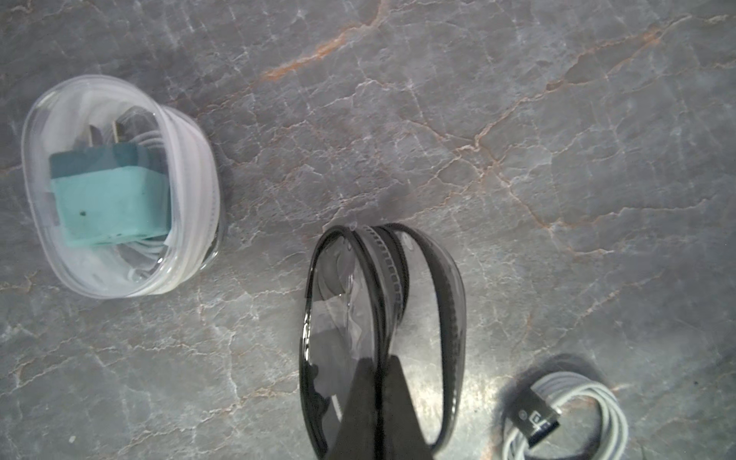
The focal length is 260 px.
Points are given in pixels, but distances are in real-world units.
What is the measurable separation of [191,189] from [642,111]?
10.50 inches

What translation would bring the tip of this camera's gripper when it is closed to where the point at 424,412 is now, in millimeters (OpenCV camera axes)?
(33, 58, 66)

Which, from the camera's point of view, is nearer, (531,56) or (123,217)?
(123,217)

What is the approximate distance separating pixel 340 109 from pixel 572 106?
0.143 m

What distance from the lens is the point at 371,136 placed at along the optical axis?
0.160 meters

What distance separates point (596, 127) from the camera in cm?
16.0

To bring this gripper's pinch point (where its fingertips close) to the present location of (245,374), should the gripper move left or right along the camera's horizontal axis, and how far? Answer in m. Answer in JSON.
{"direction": "left", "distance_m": 0.078}

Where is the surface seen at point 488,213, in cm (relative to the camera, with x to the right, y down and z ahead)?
(7.3, -0.8, 16.0)

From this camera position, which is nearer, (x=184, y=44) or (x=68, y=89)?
(x=68, y=89)

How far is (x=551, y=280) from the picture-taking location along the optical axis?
0.527 ft

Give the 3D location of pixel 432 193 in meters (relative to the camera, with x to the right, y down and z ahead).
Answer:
(0.038, -0.019, 0.160)

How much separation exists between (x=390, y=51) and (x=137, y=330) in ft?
0.746

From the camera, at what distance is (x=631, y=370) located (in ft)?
0.529

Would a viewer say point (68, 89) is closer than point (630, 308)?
Yes

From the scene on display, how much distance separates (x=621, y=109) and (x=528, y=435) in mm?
192

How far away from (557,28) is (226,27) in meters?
0.205

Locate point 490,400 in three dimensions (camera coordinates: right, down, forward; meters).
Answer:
(0.075, 0.101, 0.162)

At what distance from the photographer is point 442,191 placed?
160 millimetres

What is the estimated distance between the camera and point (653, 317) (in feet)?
0.527

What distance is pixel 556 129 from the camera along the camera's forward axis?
16.0cm

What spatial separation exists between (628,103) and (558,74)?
47mm

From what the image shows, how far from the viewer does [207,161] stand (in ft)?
0.474

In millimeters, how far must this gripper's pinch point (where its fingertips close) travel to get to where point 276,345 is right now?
91

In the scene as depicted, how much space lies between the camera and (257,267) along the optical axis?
0.161 m

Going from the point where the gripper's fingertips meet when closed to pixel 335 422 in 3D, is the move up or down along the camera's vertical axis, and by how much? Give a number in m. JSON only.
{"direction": "down", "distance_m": 0.022}
